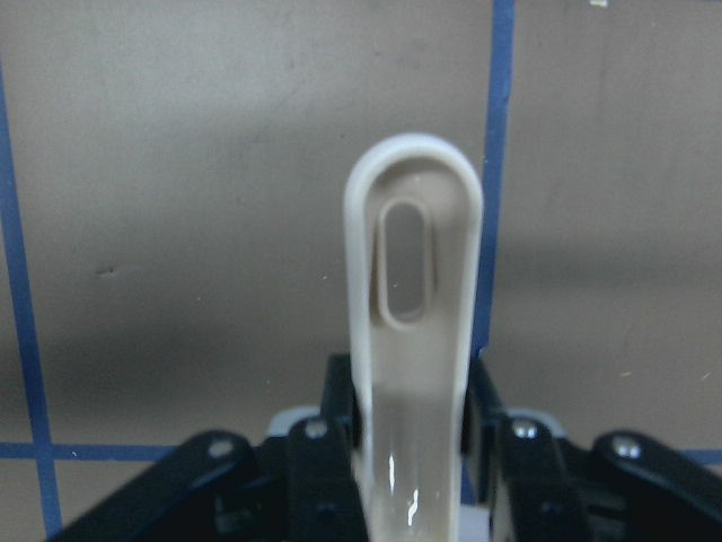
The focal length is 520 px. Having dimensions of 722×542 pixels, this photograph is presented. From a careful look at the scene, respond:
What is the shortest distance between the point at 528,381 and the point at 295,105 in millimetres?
187

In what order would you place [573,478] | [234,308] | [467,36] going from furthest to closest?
1. [234,308]
2. [467,36]
3. [573,478]

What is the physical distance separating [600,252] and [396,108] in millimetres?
126

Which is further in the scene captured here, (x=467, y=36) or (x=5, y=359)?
(x=5, y=359)

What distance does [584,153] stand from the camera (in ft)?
0.84

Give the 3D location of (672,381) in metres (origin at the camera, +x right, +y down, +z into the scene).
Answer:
(0.165, 0.060, 0.280)

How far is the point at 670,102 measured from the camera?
253 millimetres

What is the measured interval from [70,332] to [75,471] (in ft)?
0.27

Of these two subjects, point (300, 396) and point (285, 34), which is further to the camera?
point (300, 396)

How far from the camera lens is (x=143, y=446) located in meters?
0.29

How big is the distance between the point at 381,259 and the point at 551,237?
13.9 cm

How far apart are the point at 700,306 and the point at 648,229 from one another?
52 mm

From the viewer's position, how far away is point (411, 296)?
27.7 cm

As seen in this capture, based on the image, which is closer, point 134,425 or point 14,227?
point 14,227

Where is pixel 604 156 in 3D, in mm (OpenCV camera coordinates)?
(118, -56, 258)

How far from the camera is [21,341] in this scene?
11.00 inches

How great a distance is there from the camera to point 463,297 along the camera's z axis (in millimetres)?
162

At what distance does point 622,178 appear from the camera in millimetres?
259

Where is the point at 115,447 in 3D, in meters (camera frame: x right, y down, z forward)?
(-0.140, 0.100, 0.291)

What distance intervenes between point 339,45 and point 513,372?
189 mm

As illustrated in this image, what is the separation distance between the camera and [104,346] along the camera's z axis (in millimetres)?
280

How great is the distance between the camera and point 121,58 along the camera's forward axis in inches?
9.92

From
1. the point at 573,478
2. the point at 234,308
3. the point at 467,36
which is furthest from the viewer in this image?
the point at 234,308
